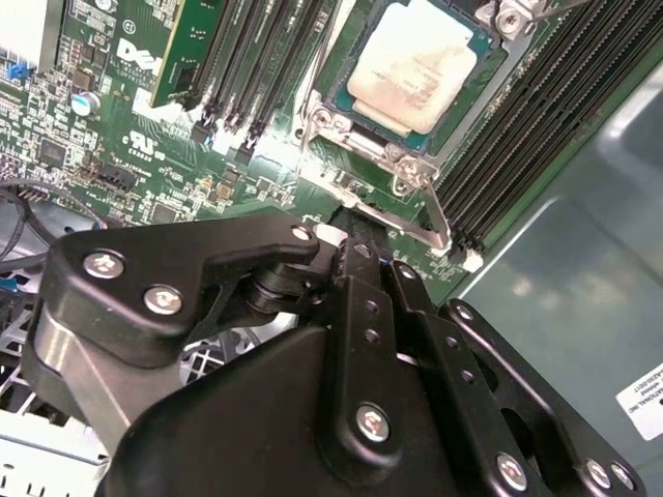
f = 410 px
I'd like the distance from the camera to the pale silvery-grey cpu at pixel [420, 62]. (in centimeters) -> 16.6 centimeters
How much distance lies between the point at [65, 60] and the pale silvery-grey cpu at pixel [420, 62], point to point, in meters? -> 0.151 meters
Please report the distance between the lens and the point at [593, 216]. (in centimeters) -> 17.3 centimeters
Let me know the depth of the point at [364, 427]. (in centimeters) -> 6.1 centimeters
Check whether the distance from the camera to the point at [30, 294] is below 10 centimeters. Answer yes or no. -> no
